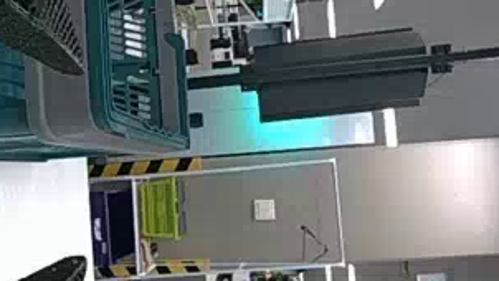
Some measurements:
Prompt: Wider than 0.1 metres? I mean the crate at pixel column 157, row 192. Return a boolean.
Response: true

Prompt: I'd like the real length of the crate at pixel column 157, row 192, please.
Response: approx. 0.31 metres

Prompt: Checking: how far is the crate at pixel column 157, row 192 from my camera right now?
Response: approx. 1.99 metres

